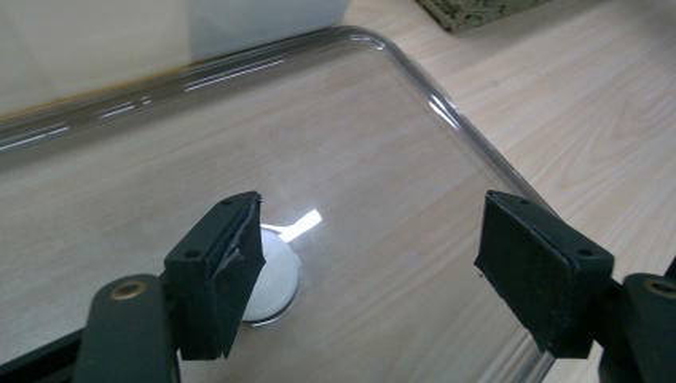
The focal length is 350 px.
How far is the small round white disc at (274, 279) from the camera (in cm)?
13.1
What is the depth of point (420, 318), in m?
0.146
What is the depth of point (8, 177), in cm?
12.8
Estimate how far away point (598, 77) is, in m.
0.282
